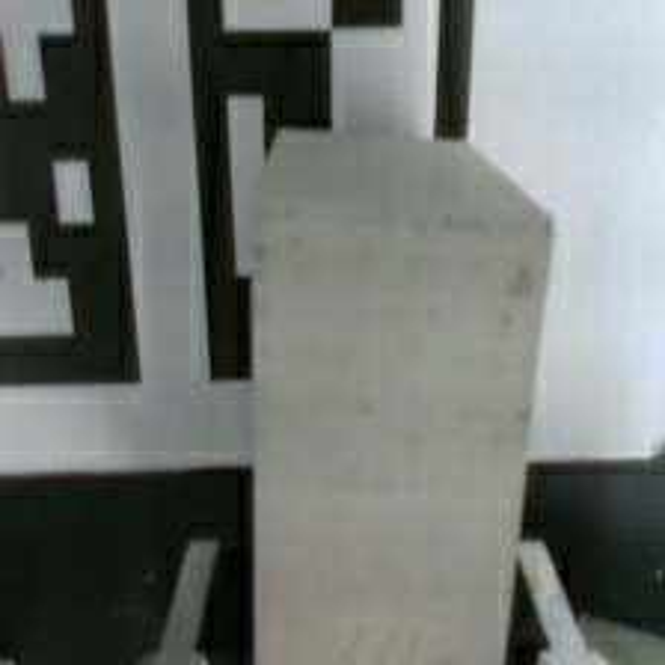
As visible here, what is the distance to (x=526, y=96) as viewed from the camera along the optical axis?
83 mm

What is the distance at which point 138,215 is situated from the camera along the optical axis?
86 mm

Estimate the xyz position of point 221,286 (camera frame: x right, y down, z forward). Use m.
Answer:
(-0.022, -0.004, 0.089)

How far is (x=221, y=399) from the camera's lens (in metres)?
0.093

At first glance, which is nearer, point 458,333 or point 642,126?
point 458,333

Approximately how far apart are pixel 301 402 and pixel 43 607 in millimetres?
78

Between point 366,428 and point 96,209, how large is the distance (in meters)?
0.057

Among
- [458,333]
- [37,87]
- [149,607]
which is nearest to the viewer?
[458,333]

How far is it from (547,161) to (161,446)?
8.0 centimetres

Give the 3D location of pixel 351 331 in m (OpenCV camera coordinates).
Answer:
(0.002, 0.000, 0.058)

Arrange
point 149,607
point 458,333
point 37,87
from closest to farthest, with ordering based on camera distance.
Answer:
point 458,333, point 37,87, point 149,607

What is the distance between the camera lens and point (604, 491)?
0.326ft

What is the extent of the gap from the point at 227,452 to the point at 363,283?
1.95 inches

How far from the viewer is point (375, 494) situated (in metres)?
0.063

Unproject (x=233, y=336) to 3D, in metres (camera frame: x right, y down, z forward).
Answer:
(-0.020, 0.001, 0.091)

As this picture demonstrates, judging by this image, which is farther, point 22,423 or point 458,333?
point 22,423

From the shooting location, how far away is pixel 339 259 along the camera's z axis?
0.056 m

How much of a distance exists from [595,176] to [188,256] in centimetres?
7.5

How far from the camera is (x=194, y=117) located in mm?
83

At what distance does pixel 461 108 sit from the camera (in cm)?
8.3

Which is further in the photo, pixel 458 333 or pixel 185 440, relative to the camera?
pixel 185 440

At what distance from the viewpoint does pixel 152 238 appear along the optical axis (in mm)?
87
